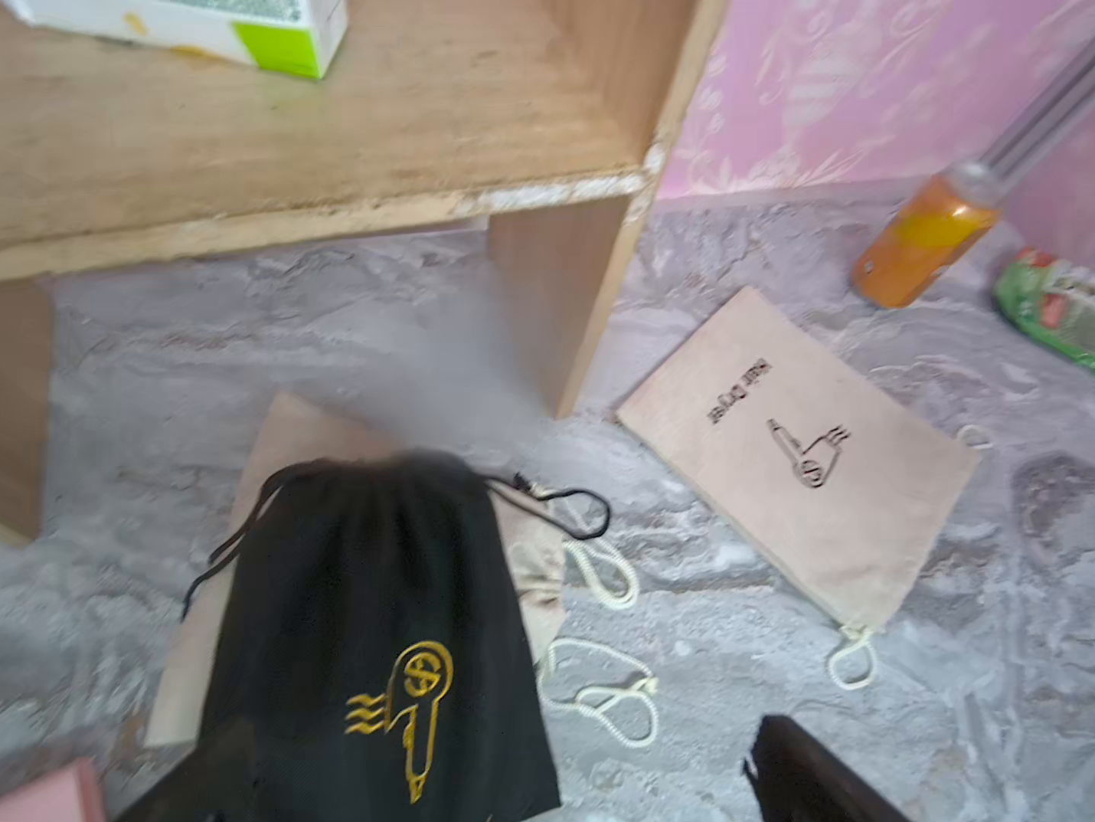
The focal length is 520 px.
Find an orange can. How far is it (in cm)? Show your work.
Pixel: (949, 215)
Opposite edges: (902, 208), (953, 261)
Size in pixels = √((953 - 902)² + (261 - 208)²) = 74 px
True size ≈ 6.2 cm
Distance = focal length × true size / size in pixels = 520 × 6.2 / 74 = 43.6 cm
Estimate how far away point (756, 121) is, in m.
0.533
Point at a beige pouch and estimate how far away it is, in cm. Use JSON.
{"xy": [837, 480], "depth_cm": 42.8}
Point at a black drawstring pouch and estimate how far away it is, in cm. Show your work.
Pixel: (372, 668)
Opposite edges: (203, 719), (528, 662)
Size in pixels = √((528 - 203)² + (719 - 662)²) = 330 px
True size ≈ 14.6 cm
Distance = focal length × true size / size in pixels = 520 × 14.6 / 330 = 23.0 cm
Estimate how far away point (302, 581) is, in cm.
21.0
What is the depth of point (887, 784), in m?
0.334
